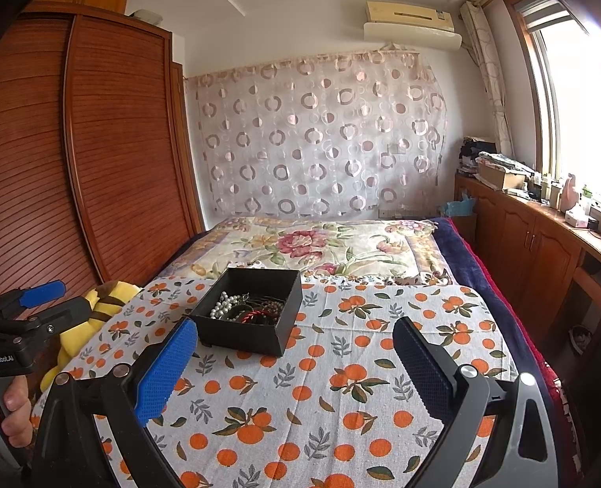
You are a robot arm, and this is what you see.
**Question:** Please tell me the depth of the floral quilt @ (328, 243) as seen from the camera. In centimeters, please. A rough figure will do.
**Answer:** 122

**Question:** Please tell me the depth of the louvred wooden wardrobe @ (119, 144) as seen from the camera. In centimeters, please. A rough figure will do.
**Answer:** 79

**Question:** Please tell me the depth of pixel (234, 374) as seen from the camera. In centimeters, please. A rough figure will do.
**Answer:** 26

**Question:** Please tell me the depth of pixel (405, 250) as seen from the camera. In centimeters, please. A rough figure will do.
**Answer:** 106

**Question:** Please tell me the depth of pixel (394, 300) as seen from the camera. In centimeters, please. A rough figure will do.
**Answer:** 36

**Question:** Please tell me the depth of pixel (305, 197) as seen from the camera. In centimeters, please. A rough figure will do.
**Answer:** 219

